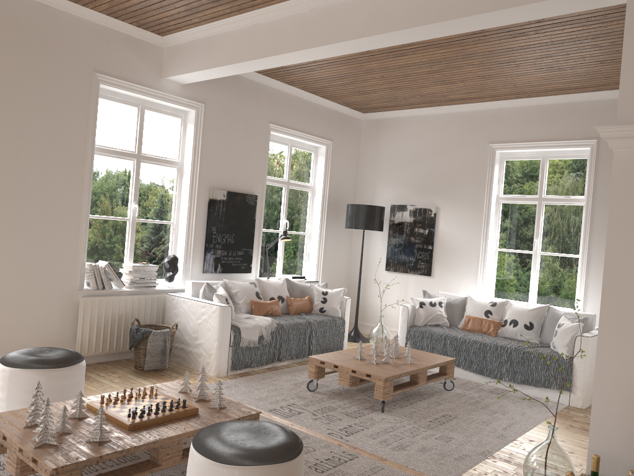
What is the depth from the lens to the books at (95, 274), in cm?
501.5
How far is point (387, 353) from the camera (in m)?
4.604
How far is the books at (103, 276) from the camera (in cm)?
506.7
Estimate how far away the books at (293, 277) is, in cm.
707.5
